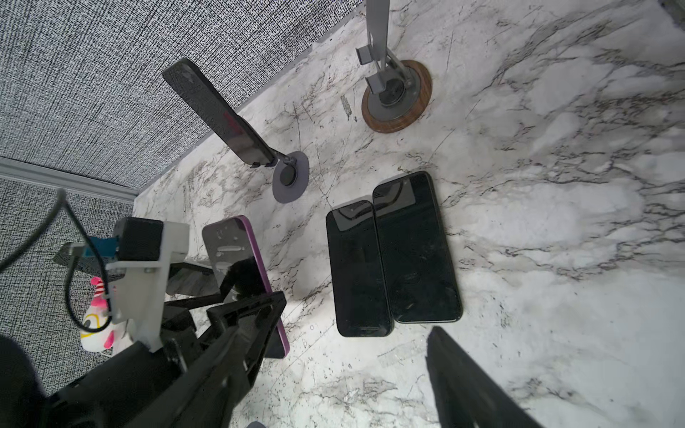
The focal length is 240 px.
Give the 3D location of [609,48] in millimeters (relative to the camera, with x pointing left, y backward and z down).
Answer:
(-240, -208, -127)

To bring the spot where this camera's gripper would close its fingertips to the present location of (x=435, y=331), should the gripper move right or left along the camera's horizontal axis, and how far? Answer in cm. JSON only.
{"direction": "right", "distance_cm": 4.0}

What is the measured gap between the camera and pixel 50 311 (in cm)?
63.4

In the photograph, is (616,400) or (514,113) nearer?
(616,400)

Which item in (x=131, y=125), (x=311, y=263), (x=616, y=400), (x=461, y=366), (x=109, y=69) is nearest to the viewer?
(x=461, y=366)

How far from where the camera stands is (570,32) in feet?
0.739

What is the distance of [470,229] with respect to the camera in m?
0.238

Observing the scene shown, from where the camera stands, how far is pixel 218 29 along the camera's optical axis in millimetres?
436

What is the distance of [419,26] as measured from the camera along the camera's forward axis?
0.319m

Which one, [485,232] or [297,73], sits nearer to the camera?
[485,232]

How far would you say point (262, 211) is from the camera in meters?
0.421

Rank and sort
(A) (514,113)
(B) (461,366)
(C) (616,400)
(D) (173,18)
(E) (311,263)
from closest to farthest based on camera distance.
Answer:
(B) (461,366)
(C) (616,400)
(A) (514,113)
(E) (311,263)
(D) (173,18)

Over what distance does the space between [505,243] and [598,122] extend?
11.9cm

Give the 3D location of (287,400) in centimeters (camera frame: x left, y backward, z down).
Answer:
(5.8, -31.3, 24.0)

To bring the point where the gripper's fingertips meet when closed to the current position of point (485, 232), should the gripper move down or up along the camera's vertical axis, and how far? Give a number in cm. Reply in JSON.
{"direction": "up", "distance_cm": 2.6}

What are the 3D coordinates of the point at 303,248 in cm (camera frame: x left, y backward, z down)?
(4.3, -35.1, 6.0)

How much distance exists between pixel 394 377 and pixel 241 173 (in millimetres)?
409

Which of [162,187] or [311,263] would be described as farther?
[162,187]

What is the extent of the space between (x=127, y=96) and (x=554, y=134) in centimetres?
74.6

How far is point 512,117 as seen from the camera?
237 millimetres

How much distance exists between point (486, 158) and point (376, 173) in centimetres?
12.0

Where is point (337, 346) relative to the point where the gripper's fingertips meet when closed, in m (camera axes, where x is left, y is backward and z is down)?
(-0.008, -0.196, 0.110)

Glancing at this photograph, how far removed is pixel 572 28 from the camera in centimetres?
22.5

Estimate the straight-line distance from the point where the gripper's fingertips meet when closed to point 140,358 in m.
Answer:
0.162

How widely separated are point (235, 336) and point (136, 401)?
0.446ft

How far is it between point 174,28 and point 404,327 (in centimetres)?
57.3

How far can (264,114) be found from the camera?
0.481 meters
